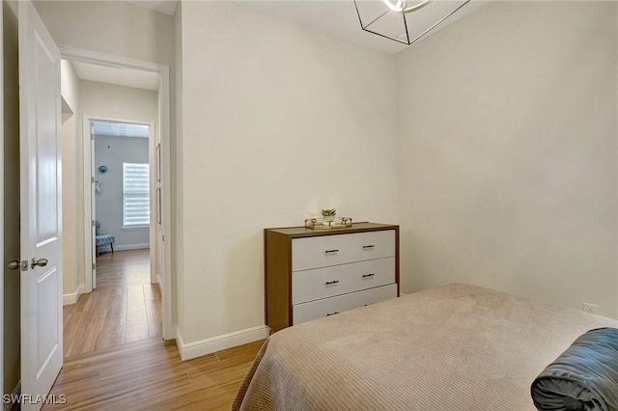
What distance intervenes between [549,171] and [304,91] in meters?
2.02

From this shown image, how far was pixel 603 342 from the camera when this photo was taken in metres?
0.92

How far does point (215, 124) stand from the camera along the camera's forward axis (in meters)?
2.38

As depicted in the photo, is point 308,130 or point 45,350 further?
point 308,130

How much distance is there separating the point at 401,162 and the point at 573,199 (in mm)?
1569

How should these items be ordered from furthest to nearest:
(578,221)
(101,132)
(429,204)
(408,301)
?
(101,132)
(429,204)
(578,221)
(408,301)

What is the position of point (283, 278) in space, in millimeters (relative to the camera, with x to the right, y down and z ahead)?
(-193, 549, 2312)

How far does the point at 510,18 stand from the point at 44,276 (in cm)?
368

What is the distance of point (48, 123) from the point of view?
75.0 inches

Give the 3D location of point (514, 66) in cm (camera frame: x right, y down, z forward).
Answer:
(158, -108, 237)

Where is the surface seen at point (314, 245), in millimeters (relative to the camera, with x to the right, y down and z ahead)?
(41, 308, 2361)

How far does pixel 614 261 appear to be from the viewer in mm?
1913

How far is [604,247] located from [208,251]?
8.81 ft

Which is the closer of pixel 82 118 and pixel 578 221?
pixel 578 221

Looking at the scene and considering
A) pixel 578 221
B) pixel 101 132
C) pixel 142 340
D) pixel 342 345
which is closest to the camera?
pixel 342 345

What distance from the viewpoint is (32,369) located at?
162cm

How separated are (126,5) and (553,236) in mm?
3610

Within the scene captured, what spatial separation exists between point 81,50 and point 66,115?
5.31 ft

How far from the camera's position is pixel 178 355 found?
2.34m

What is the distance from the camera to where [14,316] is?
1.79 m

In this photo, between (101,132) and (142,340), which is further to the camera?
(101,132)

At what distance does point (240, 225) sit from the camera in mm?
2500

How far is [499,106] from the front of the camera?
8.09 feet
